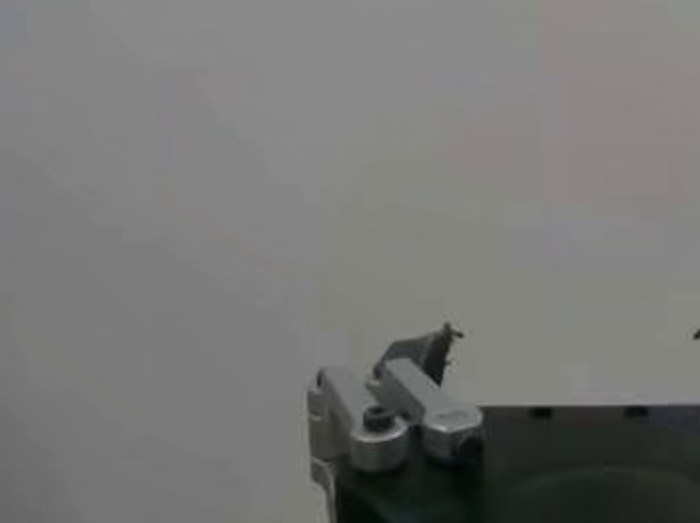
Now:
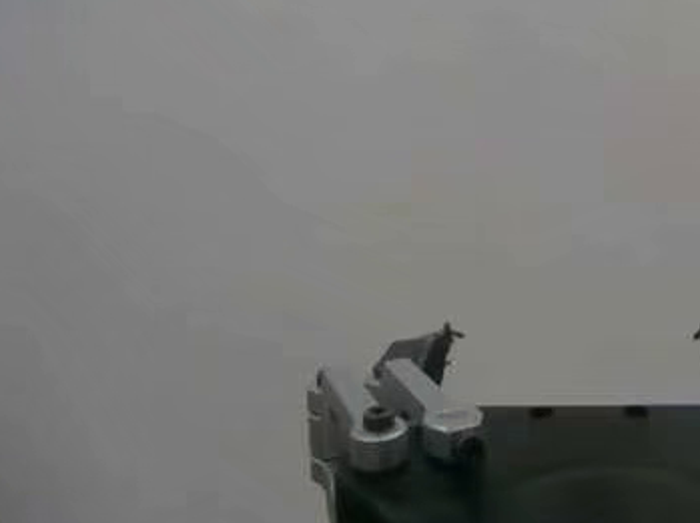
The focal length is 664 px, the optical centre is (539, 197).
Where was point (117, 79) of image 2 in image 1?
[42, 15]
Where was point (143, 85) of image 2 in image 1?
[71, 21]
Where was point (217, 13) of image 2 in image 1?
out of view
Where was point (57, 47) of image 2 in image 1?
out of view
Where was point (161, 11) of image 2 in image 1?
out of view
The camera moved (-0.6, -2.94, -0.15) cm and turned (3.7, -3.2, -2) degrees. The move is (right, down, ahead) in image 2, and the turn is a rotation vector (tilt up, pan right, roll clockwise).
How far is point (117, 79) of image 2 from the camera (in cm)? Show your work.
Match in image 1: (42, 15)
Lens distortion: too large to triangulate
Depth by eye ≈ 67.8 cm
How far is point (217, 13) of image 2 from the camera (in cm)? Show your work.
Match in image 1: out of view, so can't triangulate
Depth by eye ≈ 68.1 cm
